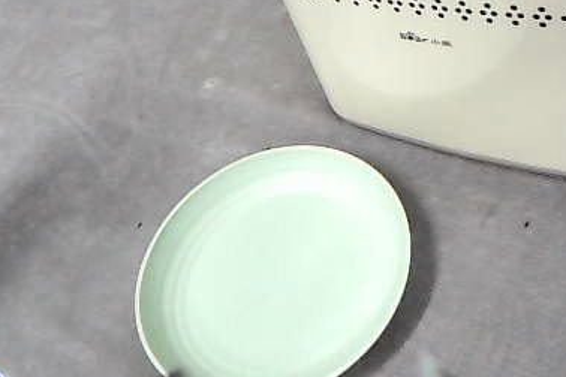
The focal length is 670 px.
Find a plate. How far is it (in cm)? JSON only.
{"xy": [273, 276], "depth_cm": 47.3}
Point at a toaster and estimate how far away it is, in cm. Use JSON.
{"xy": [535, 33], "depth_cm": 33.2}
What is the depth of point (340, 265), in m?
0.458
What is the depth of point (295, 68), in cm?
58.0
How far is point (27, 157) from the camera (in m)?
0.638
